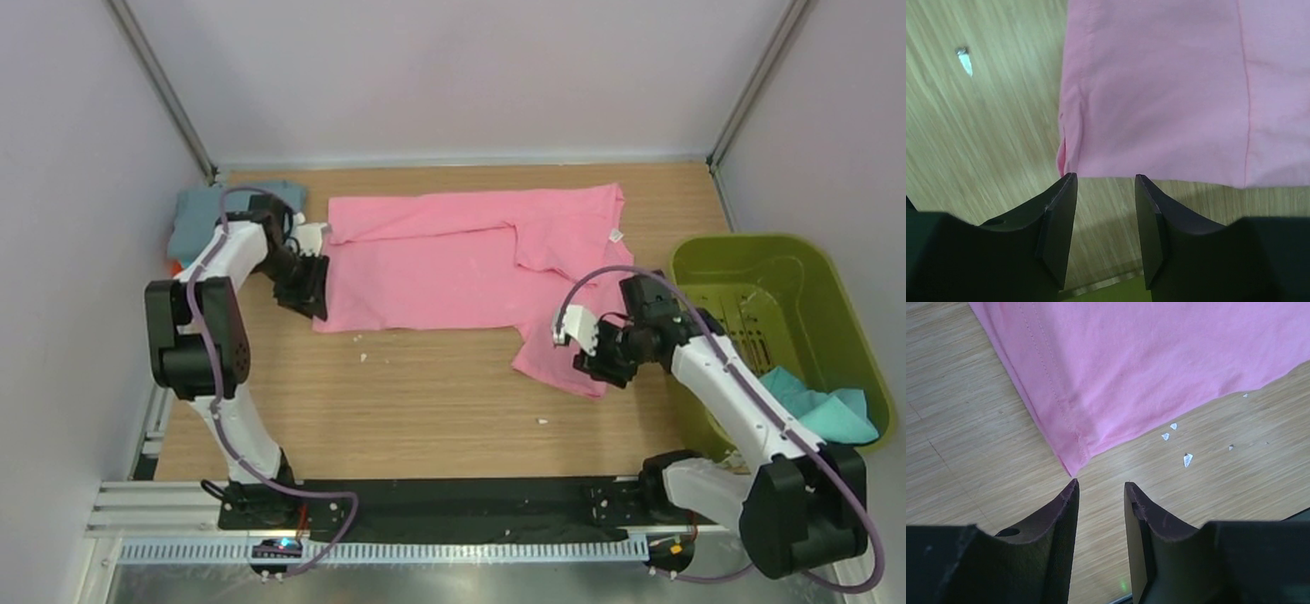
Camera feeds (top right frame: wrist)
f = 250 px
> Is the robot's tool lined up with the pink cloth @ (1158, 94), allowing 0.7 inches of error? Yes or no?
no
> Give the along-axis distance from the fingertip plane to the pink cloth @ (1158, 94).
3.3 inches
